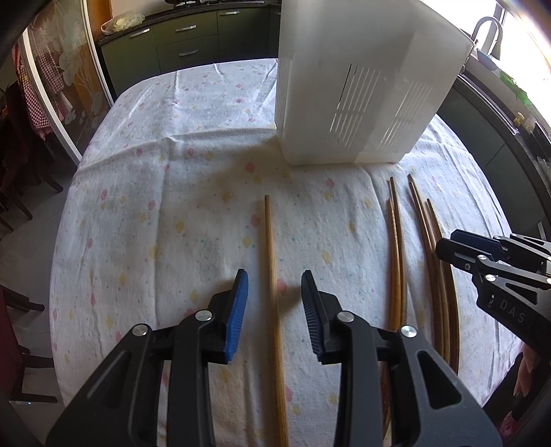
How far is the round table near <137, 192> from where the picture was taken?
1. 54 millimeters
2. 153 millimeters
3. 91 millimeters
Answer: 2
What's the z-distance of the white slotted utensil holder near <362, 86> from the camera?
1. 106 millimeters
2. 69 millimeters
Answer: 1
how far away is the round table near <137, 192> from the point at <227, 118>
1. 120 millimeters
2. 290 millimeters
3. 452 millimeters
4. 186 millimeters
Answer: 1
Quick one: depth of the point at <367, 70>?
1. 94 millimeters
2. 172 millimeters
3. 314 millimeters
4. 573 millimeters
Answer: 1
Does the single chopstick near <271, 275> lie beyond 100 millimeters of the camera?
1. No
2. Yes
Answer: 2
